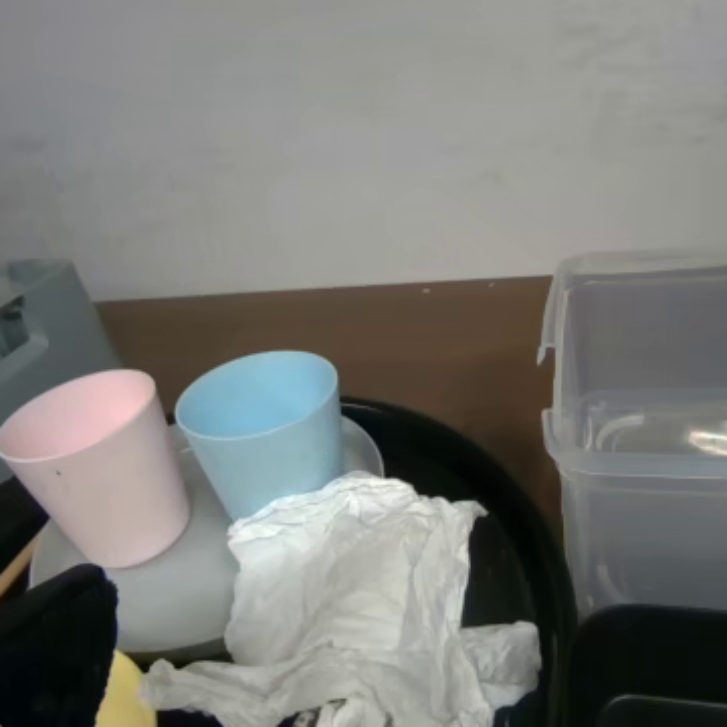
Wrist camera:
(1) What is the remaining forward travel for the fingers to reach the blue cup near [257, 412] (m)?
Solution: Approximately 0.231 m.
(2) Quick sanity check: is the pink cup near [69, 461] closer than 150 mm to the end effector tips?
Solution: no
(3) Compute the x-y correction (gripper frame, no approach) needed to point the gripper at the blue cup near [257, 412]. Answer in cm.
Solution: Shift 8.9 cm left and 9.7 cm down.
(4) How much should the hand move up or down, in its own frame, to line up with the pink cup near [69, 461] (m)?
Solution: It's 0.091 m down in the gripper's frame.
